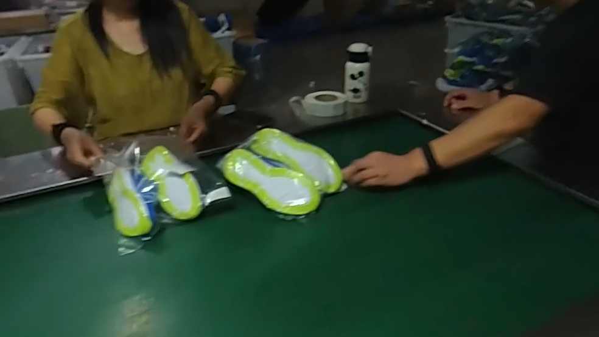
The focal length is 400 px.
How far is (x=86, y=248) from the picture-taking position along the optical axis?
0.800 meters

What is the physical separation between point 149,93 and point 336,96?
590 millimetres

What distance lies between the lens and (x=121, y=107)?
1.158 m

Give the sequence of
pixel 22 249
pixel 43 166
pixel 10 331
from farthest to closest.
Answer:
1. pixel 43 166
2. pixel 22 249
3. pixel 10 331

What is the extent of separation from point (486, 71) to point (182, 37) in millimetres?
1238

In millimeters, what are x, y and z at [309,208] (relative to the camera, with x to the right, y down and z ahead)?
(21, 85, 834)

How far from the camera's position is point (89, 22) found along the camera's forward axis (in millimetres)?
1136

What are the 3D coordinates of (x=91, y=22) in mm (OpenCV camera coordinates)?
(-596, -419, 1141)

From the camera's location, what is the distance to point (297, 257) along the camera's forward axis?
0.847 metres

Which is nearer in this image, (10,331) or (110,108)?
(10,331)

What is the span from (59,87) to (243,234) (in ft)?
2.301

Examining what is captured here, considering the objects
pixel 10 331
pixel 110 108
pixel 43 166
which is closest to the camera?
pixel 10 331

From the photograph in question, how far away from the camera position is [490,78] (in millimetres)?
1639

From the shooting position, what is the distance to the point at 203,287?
837 millimetres

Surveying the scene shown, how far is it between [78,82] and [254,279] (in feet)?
2.493

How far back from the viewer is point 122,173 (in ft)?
2.832

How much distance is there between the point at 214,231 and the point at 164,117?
20.09 inches

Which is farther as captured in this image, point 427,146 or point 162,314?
point 427,146

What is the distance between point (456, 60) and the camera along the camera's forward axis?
1.773m

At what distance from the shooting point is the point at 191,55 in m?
1.213

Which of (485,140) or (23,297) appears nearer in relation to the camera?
(23,297)

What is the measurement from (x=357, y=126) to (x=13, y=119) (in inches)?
58.62

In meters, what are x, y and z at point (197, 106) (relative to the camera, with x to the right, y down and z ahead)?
(-0.280, -0.171, 1.096)
